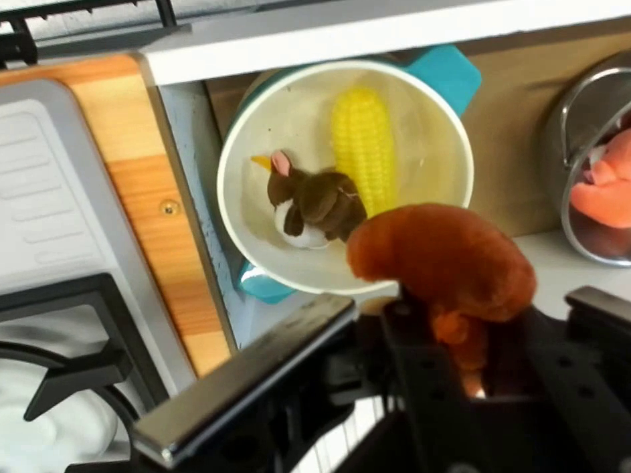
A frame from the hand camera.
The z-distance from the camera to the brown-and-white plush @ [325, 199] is 0.252 meters.
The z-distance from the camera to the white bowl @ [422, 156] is 0.262 meters.
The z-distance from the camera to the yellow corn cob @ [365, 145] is 0.253 meters.
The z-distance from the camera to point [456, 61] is 0.204 meters.
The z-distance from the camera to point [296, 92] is 0.261 meters.
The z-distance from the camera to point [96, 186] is 0.192 meters.
